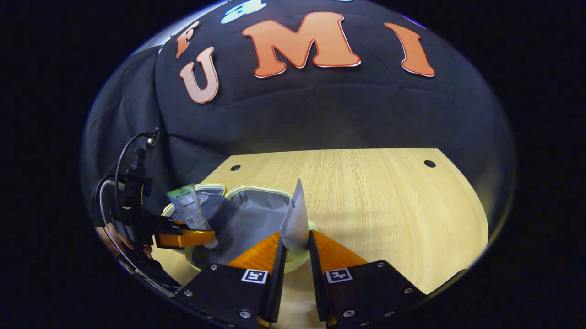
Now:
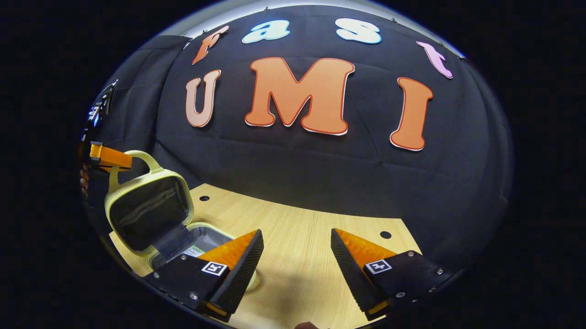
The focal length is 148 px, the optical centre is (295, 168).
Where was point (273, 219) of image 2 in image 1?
[312, 165]
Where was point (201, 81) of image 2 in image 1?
[195, 63]
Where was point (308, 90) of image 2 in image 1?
[309, 36]
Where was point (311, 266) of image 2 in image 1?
[369, 201]
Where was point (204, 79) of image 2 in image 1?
[198, 60]
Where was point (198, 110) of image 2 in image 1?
[203, 87]
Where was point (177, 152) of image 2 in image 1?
[193, 134]
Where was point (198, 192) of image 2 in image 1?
[226, 165]
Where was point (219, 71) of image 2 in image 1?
[211, 48]
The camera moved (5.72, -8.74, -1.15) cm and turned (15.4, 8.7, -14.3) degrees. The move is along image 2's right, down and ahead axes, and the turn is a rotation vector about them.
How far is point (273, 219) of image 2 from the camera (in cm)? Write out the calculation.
Match in image 1: (312, 165)
Lens distortion: too large to triangulate
Depth by eye: about 55.0 cm
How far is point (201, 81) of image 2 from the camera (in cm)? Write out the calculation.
Match in image 1: (195, 63)
Lens distortion: too large to triangulate
Depth by eye: about 46.6 cm
